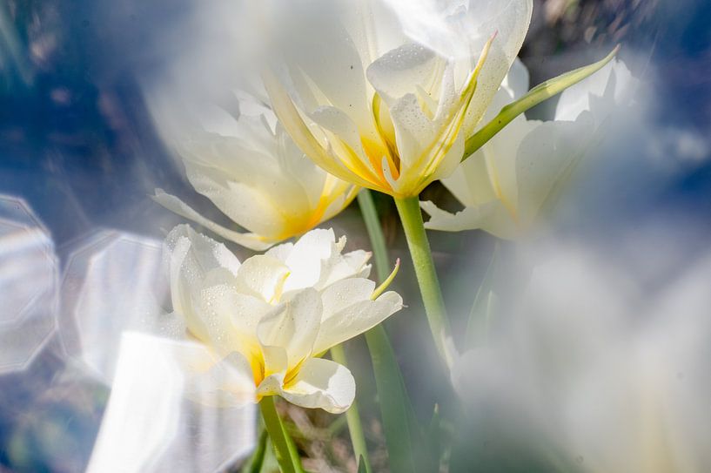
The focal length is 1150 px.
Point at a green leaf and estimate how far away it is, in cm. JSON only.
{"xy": [532, 101], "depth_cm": 42.2}
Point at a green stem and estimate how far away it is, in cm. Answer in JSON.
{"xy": [425, 271], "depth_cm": 44.2}
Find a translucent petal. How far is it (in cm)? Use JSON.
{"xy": [321, 386], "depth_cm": 41.1}
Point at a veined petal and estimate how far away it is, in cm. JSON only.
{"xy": [210, 224], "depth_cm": 47.0}
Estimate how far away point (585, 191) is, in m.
0.421
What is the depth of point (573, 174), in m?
0.428
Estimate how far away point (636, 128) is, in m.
0.412
